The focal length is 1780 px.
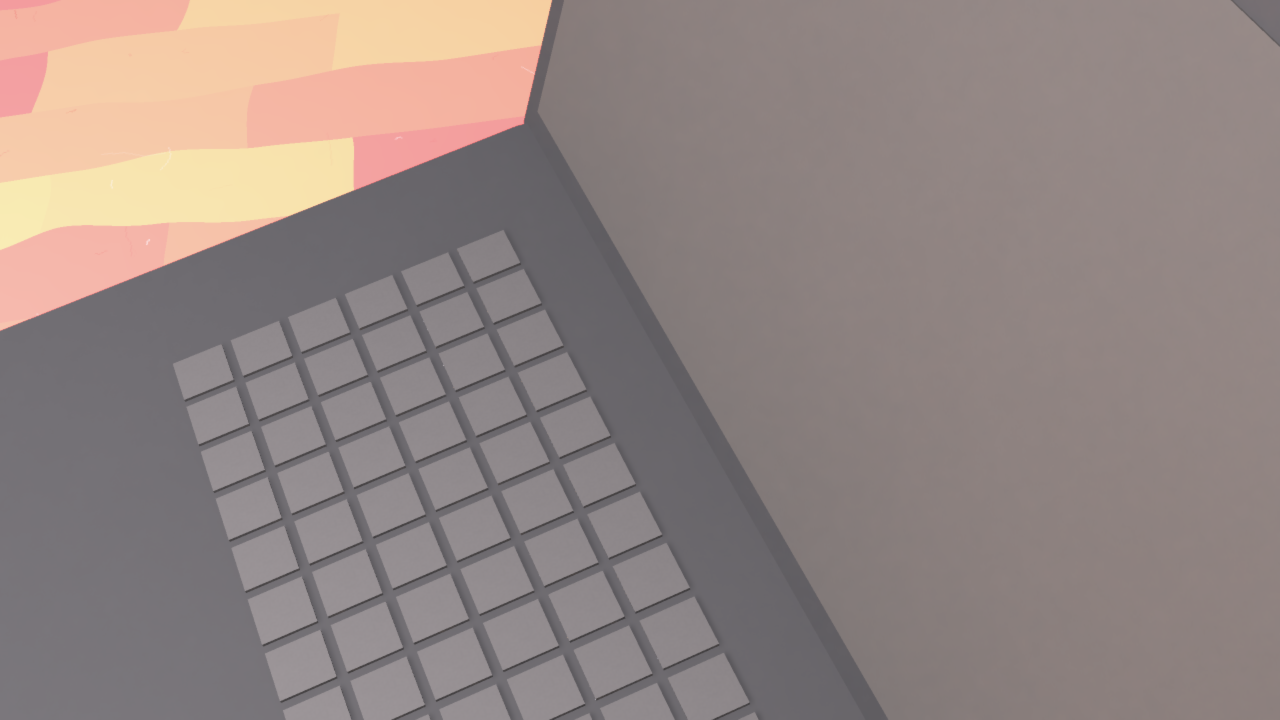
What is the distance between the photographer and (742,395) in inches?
18.96

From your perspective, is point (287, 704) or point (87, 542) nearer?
point (287, 704)

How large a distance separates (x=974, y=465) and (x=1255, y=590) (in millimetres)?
83

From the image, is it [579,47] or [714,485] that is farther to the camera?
[579,47]

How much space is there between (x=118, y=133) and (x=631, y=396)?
242 mm

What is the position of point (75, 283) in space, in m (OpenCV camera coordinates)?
(-0.190, -0.026, 0.597)

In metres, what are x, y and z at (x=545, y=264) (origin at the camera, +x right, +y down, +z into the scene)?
(-0.030, -0.030, 0.555)

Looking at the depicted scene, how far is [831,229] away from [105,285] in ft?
0.91

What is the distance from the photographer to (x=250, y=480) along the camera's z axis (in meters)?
0.52

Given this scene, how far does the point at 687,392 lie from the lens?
0.51m

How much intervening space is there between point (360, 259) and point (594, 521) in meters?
0.13

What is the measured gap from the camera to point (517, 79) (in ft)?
2.06

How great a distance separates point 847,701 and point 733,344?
0.330 feet

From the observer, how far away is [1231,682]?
0.33m

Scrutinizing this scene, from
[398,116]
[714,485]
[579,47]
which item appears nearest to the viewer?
[714,485]

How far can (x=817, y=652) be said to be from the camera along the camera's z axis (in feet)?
1.50

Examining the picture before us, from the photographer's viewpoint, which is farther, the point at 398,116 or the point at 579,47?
the point at 398,116

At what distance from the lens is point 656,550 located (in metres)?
0.48

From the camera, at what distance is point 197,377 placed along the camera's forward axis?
1.790 ft

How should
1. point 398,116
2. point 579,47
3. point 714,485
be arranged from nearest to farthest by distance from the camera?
point 714,485, point 579,47, point 398,116

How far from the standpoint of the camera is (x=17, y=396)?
553 mm

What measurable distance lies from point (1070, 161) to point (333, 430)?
0.834 ft

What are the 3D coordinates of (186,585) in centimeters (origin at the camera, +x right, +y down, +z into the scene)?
(-12.7, 6.3, 49.9)
